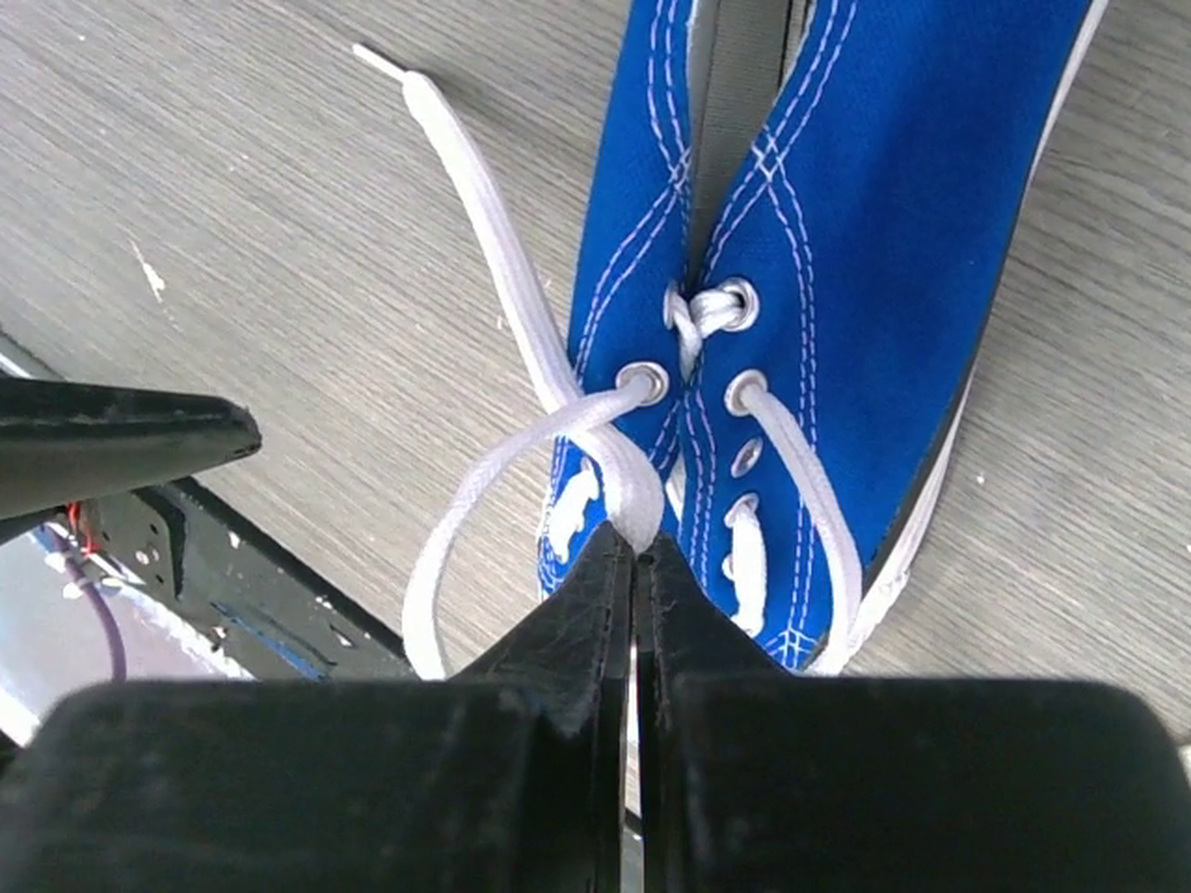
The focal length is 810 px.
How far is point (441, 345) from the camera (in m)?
0.249
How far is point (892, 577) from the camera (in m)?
0.185
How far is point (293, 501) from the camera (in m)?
0.336
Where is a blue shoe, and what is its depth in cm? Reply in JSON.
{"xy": [858, 246], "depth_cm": 14.0}
